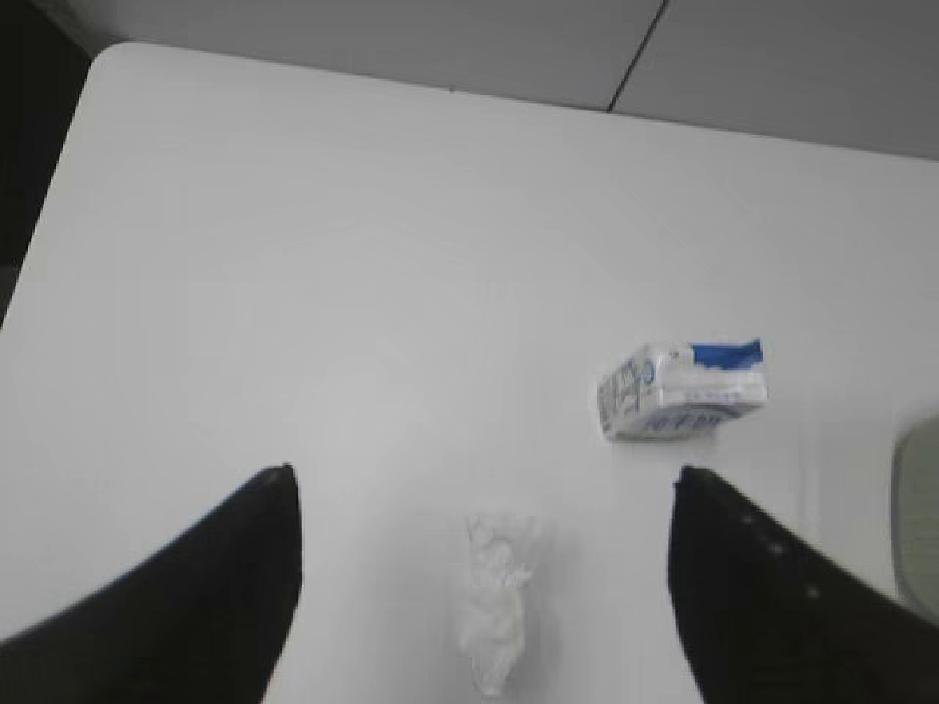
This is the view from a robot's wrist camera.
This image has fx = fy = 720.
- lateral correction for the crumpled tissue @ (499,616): right: 0.013m
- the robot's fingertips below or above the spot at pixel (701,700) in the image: above
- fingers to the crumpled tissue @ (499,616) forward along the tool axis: 0.229m
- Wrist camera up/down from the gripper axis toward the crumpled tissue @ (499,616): down
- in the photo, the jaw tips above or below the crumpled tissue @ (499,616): above
